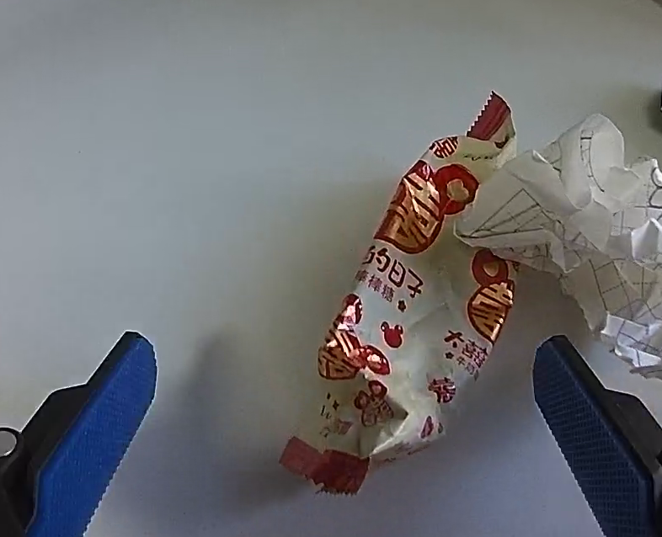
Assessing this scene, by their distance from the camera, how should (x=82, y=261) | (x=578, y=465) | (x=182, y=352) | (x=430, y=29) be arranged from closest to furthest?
(x=578, y=465), (x=182, y=352), (x=82, y=261), (x=430, y=29)

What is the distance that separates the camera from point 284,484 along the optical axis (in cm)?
12.7

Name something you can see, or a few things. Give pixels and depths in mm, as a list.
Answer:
- candy wrapper [413, 310]: 127 mm

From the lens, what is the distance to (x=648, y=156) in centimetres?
18.0

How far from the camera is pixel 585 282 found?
11.3 cm

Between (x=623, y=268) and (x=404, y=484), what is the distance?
7.6cm

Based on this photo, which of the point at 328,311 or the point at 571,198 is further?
the point at 328,311

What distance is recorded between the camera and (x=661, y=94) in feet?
0.66

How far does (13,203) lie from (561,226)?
20.3 cm

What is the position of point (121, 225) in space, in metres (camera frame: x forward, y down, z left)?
(0.177, -0.014, 0.076)

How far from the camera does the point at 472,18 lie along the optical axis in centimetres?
24.0

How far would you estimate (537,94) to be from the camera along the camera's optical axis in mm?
203

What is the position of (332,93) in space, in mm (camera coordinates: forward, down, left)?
(210, -74, 0)

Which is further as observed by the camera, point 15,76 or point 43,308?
point 15,76

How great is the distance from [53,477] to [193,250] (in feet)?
0.35

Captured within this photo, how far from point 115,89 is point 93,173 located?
0.189 ft

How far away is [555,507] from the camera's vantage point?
0.382 ft

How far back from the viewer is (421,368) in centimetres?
12.0
